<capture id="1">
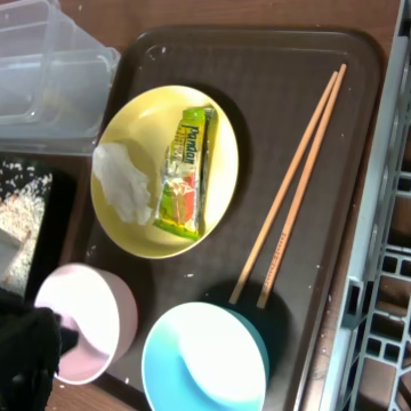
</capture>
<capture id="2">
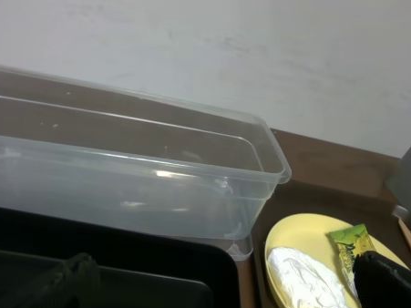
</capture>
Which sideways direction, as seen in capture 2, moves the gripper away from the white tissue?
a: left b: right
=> a
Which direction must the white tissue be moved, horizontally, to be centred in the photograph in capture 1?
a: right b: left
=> a
